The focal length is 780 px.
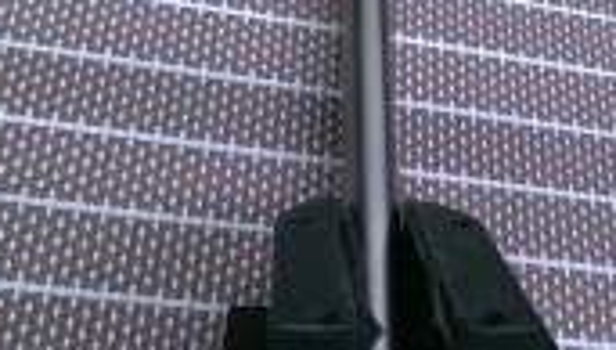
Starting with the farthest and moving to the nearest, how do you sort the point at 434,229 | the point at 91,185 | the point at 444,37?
the point at 444,37
the point at 91,185
the point at 434,229

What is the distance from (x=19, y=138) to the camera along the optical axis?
0.380 feet

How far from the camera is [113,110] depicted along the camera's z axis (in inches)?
4.76

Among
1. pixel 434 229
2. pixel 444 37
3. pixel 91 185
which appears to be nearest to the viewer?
pixel 434 229

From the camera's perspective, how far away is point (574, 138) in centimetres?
13.6

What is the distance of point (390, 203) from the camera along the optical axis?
0.098 metres

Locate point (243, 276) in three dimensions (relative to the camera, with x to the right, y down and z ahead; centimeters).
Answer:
(-0.9, 1.5, 11.3)

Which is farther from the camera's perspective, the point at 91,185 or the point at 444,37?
the point at 444,37

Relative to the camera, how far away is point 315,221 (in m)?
0.095

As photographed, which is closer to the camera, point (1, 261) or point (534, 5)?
point (1, 261)

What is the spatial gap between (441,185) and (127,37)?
0.055 meters

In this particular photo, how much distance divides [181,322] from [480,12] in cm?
7.8

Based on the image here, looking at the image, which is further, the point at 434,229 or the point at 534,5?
the point at 534,5

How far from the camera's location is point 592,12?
5.89 inches

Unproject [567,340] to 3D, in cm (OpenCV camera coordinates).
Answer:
(4.0, 2.6, 11.8)

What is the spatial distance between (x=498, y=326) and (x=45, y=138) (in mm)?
74

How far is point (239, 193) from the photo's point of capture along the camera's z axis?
11.9 cm

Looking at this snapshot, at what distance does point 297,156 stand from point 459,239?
39 mm

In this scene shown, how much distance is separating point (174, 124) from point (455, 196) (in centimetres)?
4.6

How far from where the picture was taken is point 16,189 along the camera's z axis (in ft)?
0.369

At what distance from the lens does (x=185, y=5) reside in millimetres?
132

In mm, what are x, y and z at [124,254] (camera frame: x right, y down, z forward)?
(-26, 11, 111)

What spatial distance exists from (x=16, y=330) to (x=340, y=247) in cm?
4.7
